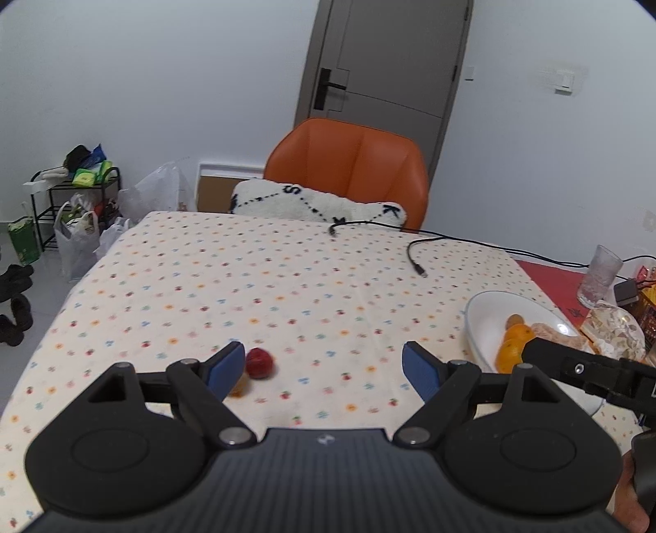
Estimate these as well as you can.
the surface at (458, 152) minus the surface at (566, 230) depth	2.2 feet
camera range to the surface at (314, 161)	2.8 feet
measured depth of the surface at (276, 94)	4.5 feet
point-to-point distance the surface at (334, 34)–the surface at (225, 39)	1.8 feet
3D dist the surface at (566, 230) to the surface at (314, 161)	3.0 feet
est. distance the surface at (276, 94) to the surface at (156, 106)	2.2 feet
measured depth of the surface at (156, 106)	4.2 feet
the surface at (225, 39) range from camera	3.8 feet
